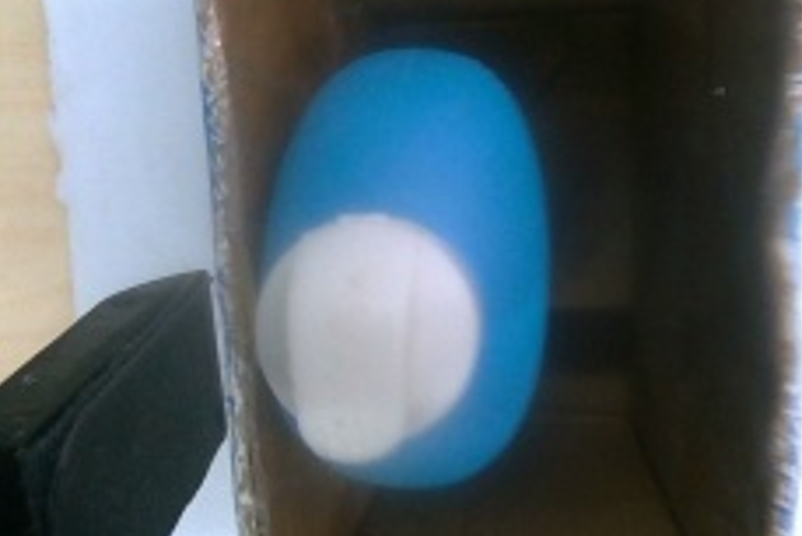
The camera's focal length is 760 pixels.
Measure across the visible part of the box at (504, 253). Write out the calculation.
True size ≈ 10.0 cm
Edges: (218, 253), (793, 253)
Apparent size = 793 − 218 = 575 px
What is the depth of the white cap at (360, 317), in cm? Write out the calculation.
True size ≈ 3.1 cm
Edges: (308, 236), (429, 425)
Apparent size = √((429 − 308)² + (425 − 236)²) = 224 px
Depth = focal length × true size ÷ apparent size = 760 × 3.1 ÷ 224 = 10.5 cm
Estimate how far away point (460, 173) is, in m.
0.126
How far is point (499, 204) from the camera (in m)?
0.127
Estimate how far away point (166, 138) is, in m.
0.299
